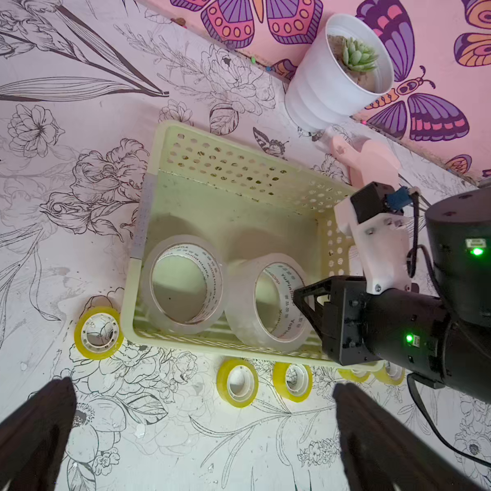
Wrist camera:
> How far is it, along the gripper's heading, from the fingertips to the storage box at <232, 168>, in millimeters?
292 millimeters.
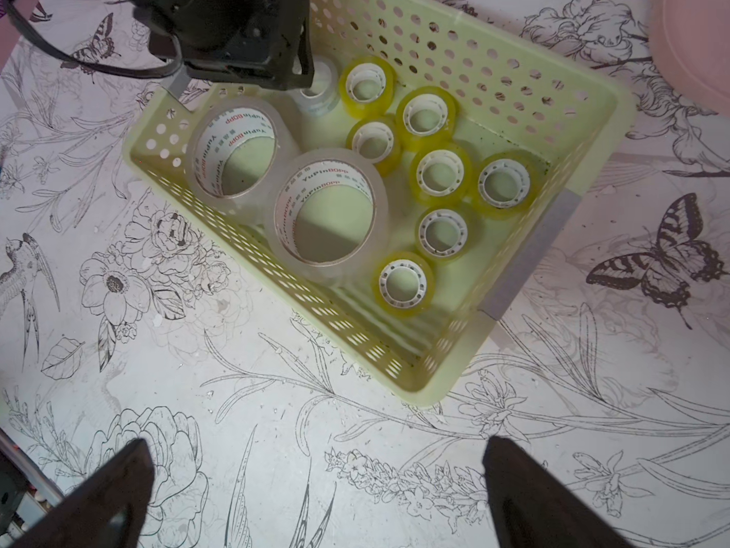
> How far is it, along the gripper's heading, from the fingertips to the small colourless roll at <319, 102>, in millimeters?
297 millimeters.
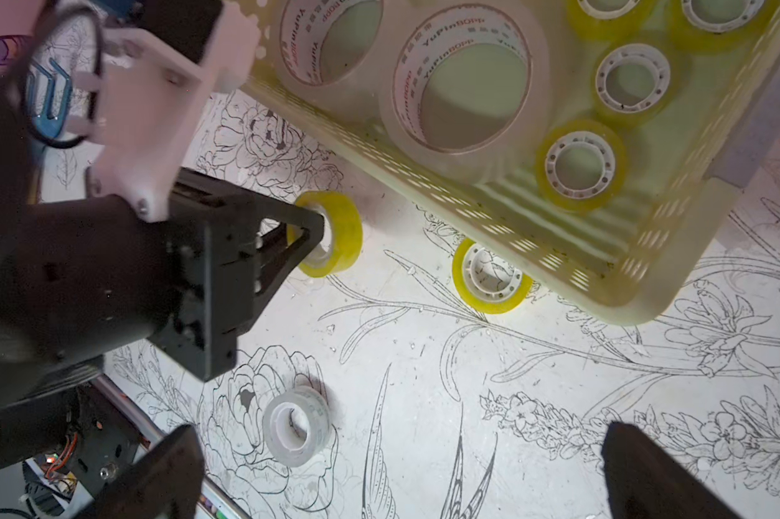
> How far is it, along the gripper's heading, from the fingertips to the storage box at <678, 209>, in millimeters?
95 millimeters.
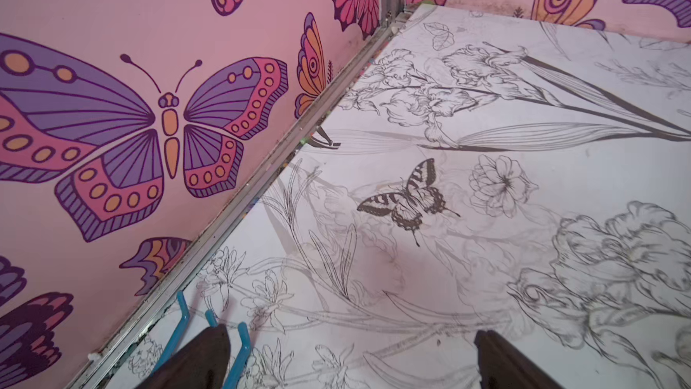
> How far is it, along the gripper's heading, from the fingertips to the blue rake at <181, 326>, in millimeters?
88 millimeters.
